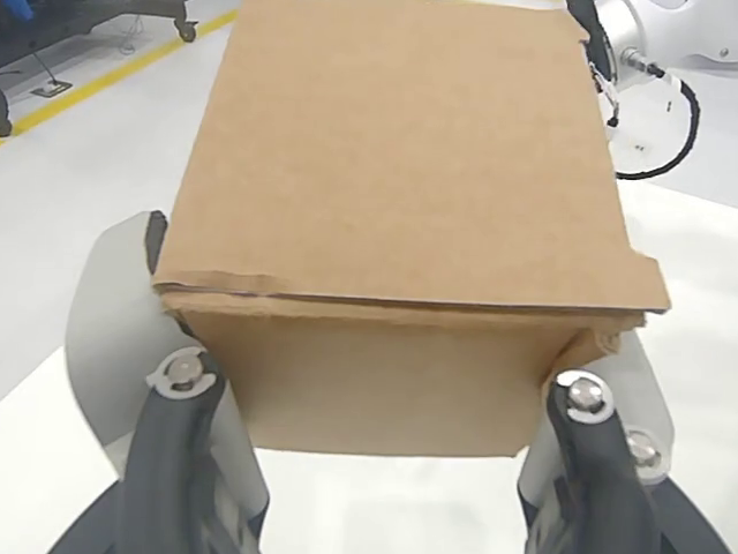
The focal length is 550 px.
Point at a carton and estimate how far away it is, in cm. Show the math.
Position in the image: (401, 182)
Edges: (170, 217), (626, 229)
Span in the image = √((626 − 170)² + (229 − 217)²) = 456 px
True span ≈ 7.9 cm
Depth = focal length × true span ÷ span in the image = 550 × 7.9 ÷ 456 = 9.5 cm
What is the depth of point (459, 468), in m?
0.39
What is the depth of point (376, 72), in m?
0.12
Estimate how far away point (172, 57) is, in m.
2.36
